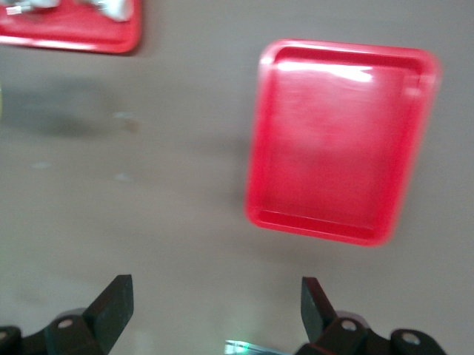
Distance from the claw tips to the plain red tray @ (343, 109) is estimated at 41.5 centimeters.
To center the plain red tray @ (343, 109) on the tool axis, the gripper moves 19.2 centimeters right and 14.0 centimeters up.
